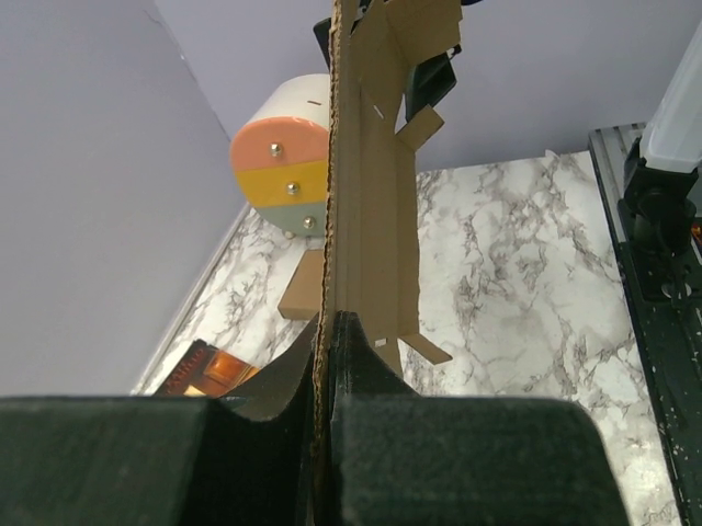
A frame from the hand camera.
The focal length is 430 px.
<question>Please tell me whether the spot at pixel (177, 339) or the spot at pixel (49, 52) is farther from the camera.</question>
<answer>spot at pixel (177, 339)</answer>
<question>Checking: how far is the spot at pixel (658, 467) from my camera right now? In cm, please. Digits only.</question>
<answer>41.6</answer>
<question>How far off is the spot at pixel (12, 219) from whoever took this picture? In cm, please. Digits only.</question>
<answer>56.3</answer>
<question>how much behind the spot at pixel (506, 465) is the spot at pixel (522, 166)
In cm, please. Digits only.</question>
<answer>77.3</answer>
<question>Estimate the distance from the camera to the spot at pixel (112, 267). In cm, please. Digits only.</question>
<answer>69.6</answer>
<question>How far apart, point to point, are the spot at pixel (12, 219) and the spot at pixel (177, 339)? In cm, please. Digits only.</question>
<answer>30.8</answer>
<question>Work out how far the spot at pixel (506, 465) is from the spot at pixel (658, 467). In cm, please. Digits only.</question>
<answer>51.3</answer>
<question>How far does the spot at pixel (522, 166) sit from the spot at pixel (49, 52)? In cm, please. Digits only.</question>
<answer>79.0</answer>
